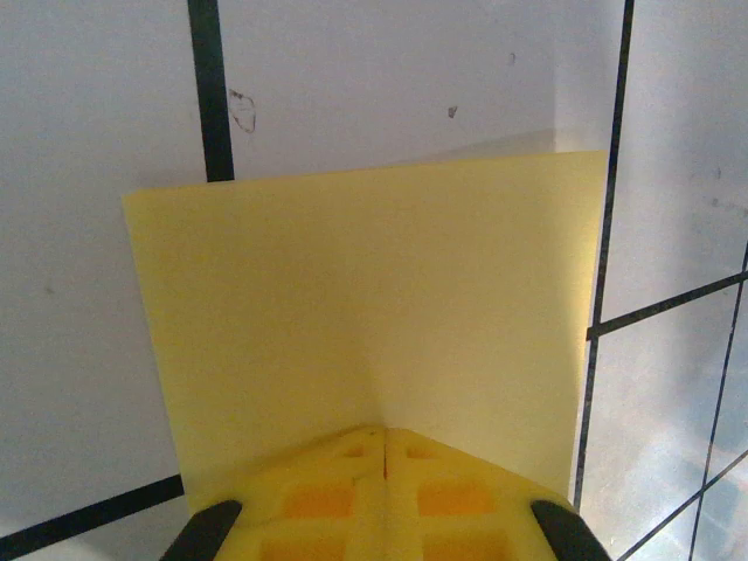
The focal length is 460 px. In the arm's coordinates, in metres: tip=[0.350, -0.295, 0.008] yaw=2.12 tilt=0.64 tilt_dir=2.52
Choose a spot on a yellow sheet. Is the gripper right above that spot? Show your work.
Yellow sheet: at (414, 297)
Where the gripper would land: (378, 451)
Gap right in the image ~ 0.005 m
Gap up in the image ~ 0.032 m
Image right, in the arm's axes = (cos(yaw), sin(yaw)) = (cos(2.12), sin(2.12)) = (-0.522, 0.853)
Image up, in the arm's axes = (-sin(yaw), cos(yaw)) = (-0.853, -0.522)
Move = gap right * image right + gap up * image up = 0.005 * (-0.522, 0.853) + 0.032 * (-0.853, -0.522) = (-0.030, -0.012) m
Target = tip + move = (0.350, -0.295) + (-0.030, -0.012) = (0.320, -0.307) m
Length of the move = sqrt((-0.030)**2 + (-0.012)**2) = 0.032 m
Lined up (within 0.02 m)? 0.032 >= 0.02, so no
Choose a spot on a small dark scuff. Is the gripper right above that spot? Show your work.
Small dark scuff: at (240, 104)
Where the gripper would land: (378, 451)
Gap right in the image ~ -0.025 m
Gap up in the image ~ 0.065 m
Image right, in the arm's axes = (cos(yaw), sin(yaw)) = (cos(2.12), sin(2.12)) = (-0.522, 0.853)
Image up, in the arm's axes = (-sin(yaw), cos(yaw)) = (-0.853, -0.522)
Move = gap right * image right + gap up * image up = -0.025 * (-0.522, 0.853) + 0.065 * (-0.853, -0.522) = (-0.042, -0.055) m
Target = tip + move = (0.350, -0.295) + (-0.042, -0.055) = (0.308, -0.350) m
Length of the move = sqrt((-0.042)**2 + (-0.055)**2) = 0.069 m
Lined up (within 0.02 m)? 0.069 >= 0.02, so no
